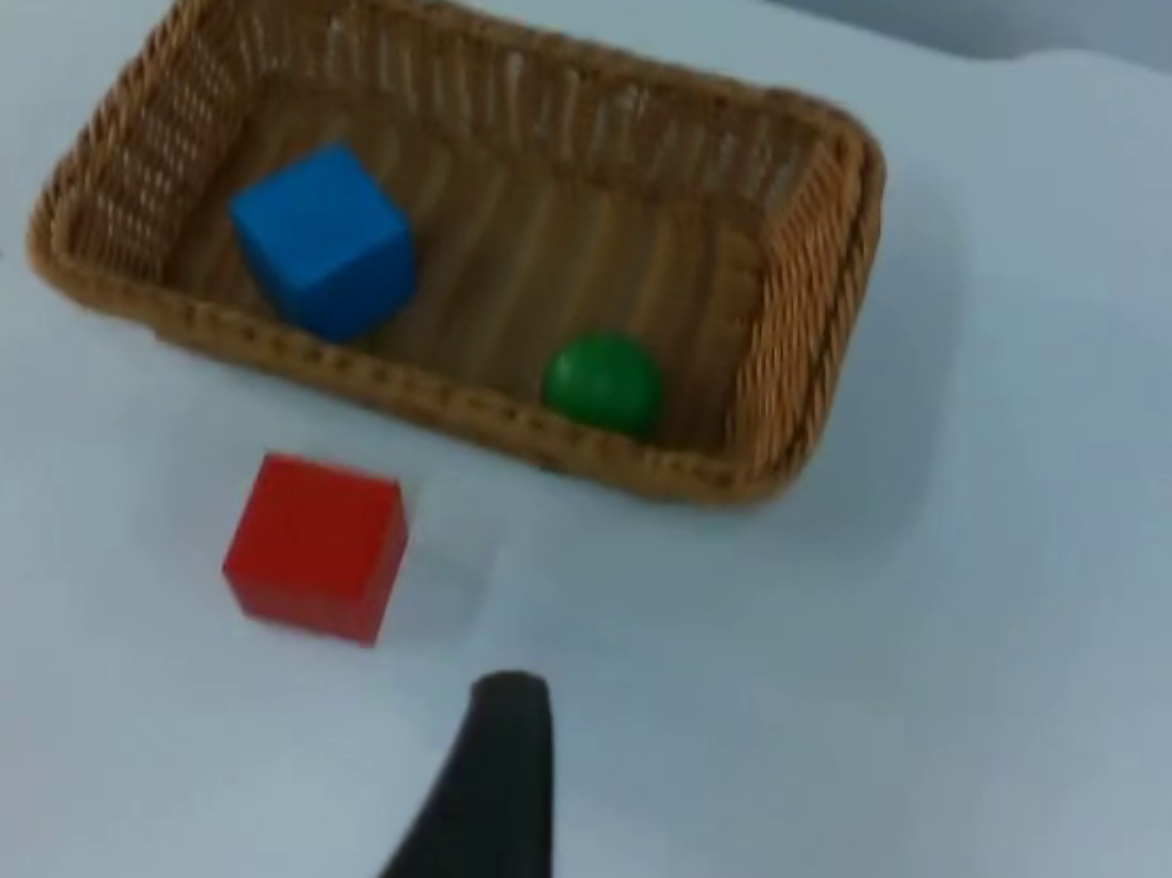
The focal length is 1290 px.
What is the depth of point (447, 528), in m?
0.492
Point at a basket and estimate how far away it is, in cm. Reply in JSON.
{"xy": [583, 186], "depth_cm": 56.0}
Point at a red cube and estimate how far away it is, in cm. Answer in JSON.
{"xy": [313, 558], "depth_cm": 43.2}
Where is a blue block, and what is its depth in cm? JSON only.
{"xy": [328, 249], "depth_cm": 47.1}
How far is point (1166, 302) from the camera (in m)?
0.548
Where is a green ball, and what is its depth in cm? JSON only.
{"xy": [603, 381], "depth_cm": 46.5}
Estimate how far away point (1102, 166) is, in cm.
58.3
